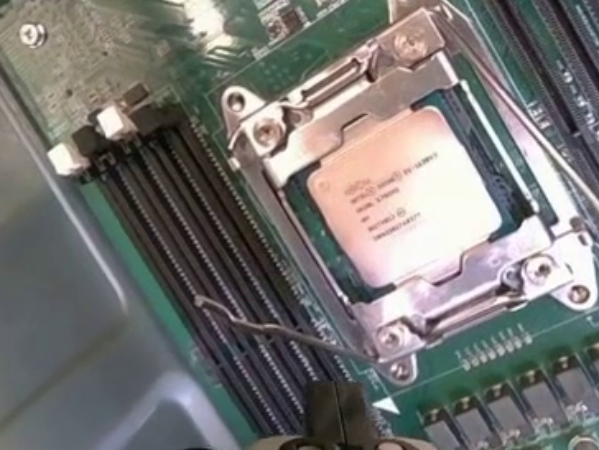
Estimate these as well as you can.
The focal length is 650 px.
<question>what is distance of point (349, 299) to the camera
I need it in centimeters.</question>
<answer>19.4 centimeters</answer>
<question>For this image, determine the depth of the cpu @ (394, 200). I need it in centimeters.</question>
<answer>17.9 centimeters</answer>
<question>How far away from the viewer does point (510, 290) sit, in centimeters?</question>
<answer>18.0 centimeters</answer>
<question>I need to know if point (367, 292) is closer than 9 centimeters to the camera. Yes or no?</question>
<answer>No</answer>
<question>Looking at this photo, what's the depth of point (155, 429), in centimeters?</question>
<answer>19.9 centimeters</answer>
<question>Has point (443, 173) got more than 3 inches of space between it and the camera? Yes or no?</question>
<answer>Yes</answer>
